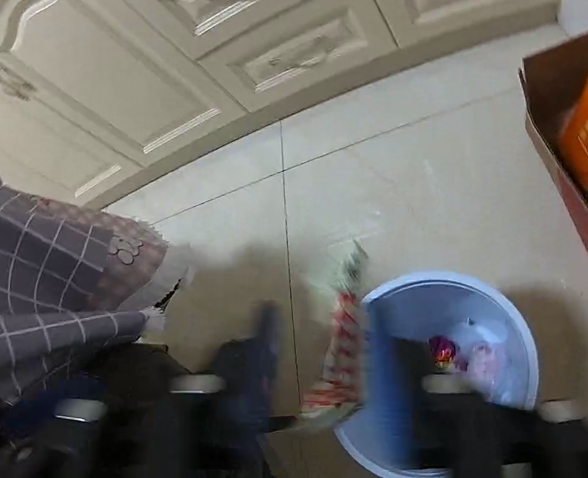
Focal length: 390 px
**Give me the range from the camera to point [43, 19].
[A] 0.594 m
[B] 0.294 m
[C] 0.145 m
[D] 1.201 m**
[A] 0.594 m

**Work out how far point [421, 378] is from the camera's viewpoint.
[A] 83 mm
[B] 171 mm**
[A] 83 mm

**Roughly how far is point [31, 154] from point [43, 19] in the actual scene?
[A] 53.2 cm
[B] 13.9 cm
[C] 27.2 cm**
[A] 53.2 cm

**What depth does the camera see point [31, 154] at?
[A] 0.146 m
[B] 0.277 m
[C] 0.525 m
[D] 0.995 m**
[D] 0.995 m

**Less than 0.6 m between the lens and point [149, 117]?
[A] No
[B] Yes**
[A] No

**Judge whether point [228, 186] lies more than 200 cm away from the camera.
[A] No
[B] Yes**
[A] No

